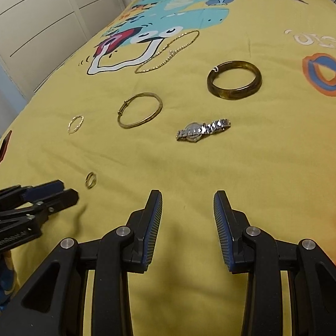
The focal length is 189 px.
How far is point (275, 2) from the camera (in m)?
0.519
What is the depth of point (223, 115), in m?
0.210
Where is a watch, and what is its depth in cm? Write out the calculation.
Position in the image: (202, 129)
Endpoints: (176, 139), (228, 119)
Size in pixels = sqrt((228 - 176)^2 + (139 - 119)^2) = 56 px
Actual size ≈ 6.1 cm
Distance = focal length * actual size / size in pixels = 189 * 6.1 / 56 = 20.6 cm
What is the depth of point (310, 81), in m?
0.209
